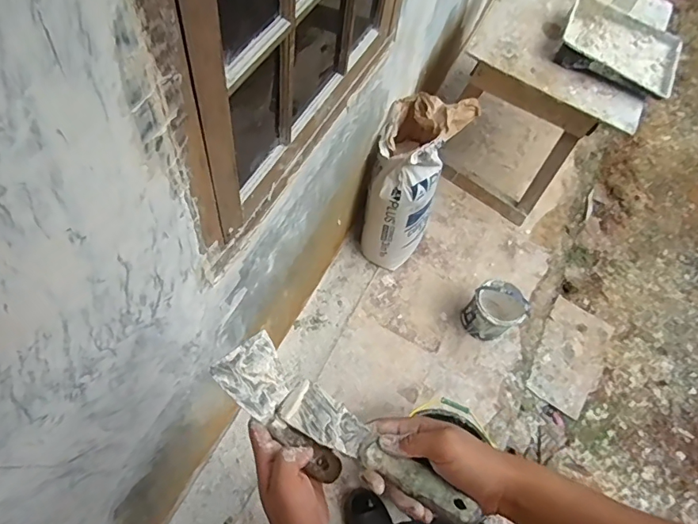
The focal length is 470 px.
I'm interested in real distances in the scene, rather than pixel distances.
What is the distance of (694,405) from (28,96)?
7.109 ft

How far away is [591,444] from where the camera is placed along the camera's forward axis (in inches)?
66.62

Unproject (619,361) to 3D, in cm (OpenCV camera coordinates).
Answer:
(97.8, 36.2, 185.1)

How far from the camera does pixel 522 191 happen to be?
6.592 ft

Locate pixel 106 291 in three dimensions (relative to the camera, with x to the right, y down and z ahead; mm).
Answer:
(-262, 32, 487)

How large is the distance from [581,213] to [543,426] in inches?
34.74

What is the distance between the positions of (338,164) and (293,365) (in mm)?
671

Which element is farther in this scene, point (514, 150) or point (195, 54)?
point (514, 150)

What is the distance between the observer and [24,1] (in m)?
0.265

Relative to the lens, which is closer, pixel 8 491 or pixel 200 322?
pixel 8 491

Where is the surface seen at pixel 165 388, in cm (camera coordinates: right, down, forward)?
(-30.7, 21.1, 76.7)

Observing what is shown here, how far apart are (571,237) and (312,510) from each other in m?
1.845

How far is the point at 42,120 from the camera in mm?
315

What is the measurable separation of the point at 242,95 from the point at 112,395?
1621 millimetres

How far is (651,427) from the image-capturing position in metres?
1.756

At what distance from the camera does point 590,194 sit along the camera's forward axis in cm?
212.8

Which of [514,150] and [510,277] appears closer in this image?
[510,277]

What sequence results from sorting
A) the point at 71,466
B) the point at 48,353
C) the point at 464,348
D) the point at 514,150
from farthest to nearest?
the point at 514,150 > the point at 464,348 > the point at 71,466 > the point at 48,353

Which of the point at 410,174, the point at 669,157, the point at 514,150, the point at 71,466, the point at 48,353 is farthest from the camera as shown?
the point at 669,157

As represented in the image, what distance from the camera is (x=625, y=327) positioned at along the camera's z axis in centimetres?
192.7

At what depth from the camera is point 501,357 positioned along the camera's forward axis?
1629 millimetres

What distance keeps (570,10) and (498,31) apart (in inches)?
10.17

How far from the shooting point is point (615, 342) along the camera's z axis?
1886 millimetres
